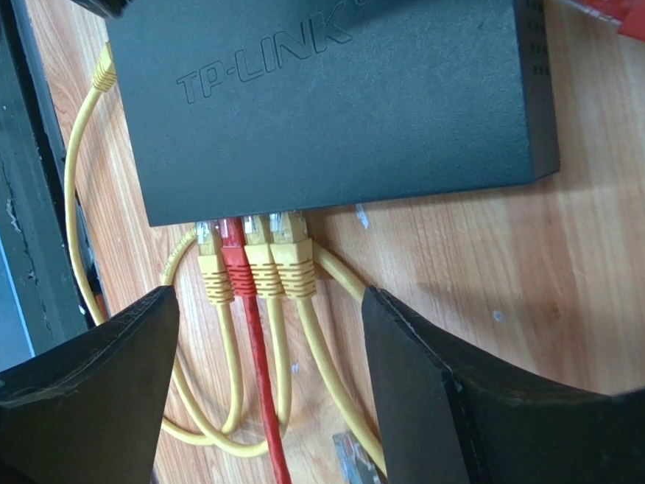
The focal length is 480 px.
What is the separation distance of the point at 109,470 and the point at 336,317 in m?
0.11

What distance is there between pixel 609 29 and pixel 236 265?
0.14 metres

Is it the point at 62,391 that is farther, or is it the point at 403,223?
the point at 403,223

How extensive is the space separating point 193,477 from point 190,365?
8.2 centimetres

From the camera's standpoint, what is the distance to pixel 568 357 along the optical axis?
0.463ft

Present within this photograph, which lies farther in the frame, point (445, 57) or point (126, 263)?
point (126, 263)

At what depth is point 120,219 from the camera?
271mm

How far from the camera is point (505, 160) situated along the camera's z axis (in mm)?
115

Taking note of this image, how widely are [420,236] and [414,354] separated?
0.07 meters

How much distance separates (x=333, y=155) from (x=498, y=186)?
0.155 feet

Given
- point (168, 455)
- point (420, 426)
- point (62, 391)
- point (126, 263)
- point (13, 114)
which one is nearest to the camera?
point (62, 391)

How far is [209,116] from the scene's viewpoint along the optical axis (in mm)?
169

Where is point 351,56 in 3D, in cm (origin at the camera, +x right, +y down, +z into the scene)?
(0.8, -5.1, 13.2)

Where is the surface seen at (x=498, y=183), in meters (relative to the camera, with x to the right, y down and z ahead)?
(0.041, -0.014, 0.117)

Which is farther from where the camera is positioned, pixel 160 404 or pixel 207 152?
pixel 207 152

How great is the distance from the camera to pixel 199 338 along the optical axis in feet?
0.82

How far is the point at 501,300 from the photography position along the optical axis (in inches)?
5.85

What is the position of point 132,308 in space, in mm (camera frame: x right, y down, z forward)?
(-49, 17, 119)

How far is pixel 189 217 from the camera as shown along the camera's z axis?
189mm

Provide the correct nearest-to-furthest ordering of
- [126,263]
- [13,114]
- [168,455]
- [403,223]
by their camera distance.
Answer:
[403,223]
[126,263]
[168,455]
[13,114]

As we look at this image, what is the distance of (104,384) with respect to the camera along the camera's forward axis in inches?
3.25

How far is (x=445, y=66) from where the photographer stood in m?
0.12

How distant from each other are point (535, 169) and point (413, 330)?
4.6 cm
